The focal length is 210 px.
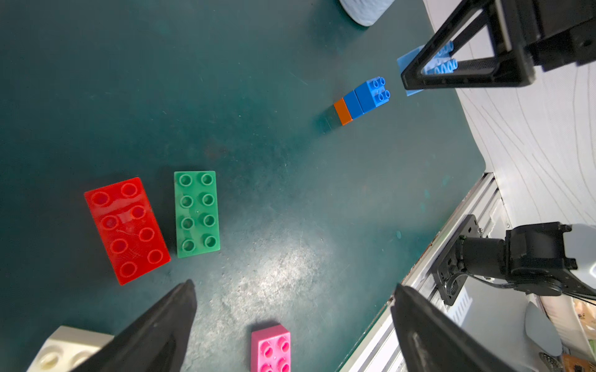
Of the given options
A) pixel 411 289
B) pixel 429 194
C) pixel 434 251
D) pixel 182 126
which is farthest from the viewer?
pixel 429 194

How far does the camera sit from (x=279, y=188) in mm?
228

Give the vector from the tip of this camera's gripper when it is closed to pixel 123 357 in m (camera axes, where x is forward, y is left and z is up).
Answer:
(-0.037, 0.049, 0.004)

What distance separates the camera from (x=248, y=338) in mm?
189

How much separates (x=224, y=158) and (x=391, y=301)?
0.918 ft

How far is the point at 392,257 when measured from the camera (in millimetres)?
302

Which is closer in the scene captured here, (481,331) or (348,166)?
(348,166)

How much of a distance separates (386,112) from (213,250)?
32.5 centimetres

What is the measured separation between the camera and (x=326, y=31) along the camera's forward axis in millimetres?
305

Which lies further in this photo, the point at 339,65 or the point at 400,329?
the point at 339,65

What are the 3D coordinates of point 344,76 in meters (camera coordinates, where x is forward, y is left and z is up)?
(0.309, -0.072, 0.145)

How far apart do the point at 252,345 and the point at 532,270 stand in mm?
393

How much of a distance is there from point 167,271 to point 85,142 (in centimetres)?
10.9

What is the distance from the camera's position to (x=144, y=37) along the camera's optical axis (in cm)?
18.4

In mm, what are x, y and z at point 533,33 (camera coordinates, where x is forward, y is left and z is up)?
(116, -133, 77)

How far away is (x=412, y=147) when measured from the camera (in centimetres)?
37.3

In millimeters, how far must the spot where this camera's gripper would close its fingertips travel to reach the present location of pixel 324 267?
155

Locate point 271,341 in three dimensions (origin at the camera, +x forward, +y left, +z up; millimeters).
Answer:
(180, 21, -130)

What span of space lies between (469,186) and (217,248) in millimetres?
547

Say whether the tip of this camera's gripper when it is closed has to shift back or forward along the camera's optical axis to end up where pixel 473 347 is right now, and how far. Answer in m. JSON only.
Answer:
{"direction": "back", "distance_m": 0.034}

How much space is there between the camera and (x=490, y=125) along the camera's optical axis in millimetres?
512

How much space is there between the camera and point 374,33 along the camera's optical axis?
0.369 m

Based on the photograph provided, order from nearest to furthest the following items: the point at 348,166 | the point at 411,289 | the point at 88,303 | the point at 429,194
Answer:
the point at 411,289 → the point at 88,303 → the point at 348,166 → the point at 429,194

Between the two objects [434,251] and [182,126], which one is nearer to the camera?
[182,126]

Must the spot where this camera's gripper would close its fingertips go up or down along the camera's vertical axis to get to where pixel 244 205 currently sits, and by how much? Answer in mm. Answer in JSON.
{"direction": "up", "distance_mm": 28}

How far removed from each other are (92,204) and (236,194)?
0.331 feet

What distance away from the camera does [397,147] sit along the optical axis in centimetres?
35.1
